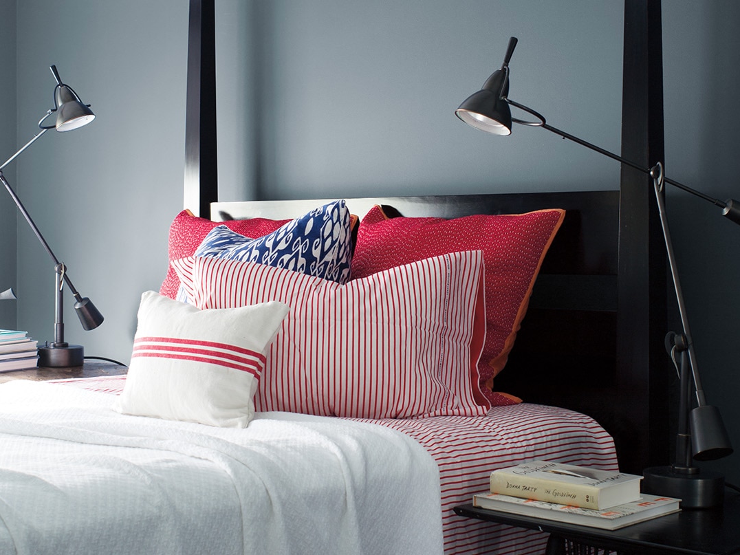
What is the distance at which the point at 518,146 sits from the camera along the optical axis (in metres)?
2.26

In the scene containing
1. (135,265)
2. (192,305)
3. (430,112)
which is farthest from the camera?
(135,265)

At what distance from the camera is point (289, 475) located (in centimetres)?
134

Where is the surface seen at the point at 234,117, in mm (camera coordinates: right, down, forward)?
(-441, -518, 2951)

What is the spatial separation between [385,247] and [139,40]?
1.63 m

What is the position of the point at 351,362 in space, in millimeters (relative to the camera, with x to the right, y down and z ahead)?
(-35, 161, 1725)

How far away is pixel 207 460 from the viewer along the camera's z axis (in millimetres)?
1324

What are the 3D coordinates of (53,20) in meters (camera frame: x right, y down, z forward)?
(-1.25, -1.02, 3.59)

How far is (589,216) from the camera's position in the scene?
2.00m

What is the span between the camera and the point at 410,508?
147 cm

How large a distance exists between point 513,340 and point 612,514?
67 cm

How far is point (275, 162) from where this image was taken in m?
2.83

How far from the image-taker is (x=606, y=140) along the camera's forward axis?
6.89 feet

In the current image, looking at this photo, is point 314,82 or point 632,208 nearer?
point 632,208

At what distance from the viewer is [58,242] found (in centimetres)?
360

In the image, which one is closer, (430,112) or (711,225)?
(711,225)

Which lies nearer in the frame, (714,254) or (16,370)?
(714,254)

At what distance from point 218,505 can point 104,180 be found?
2.38 m

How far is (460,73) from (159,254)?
1.36 meters

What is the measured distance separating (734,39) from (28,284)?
9.51 ft

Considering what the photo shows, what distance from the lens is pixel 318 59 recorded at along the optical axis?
270 centimetres

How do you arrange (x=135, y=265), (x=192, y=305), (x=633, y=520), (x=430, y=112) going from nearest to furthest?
(x=633, y=520) < (x=192, y=305) < (x=430, y=112) < (x=135, y=265)

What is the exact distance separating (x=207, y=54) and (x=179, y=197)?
51cm
